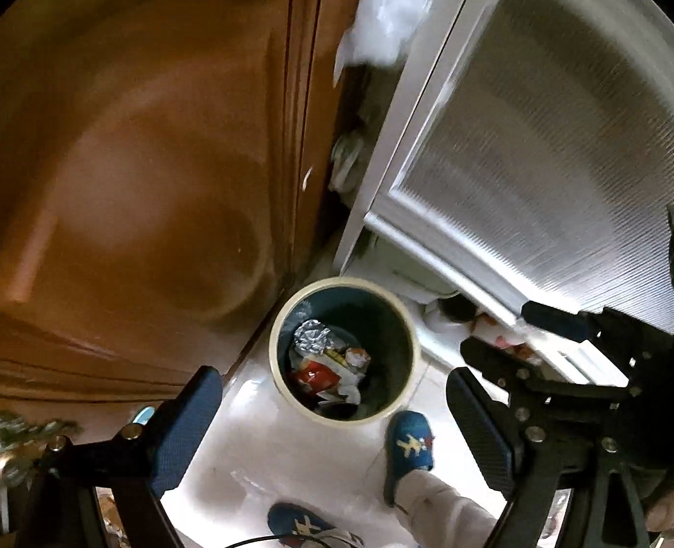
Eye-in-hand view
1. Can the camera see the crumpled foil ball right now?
yes
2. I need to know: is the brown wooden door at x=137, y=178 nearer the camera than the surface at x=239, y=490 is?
yes
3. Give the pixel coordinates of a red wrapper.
x=314, y=375
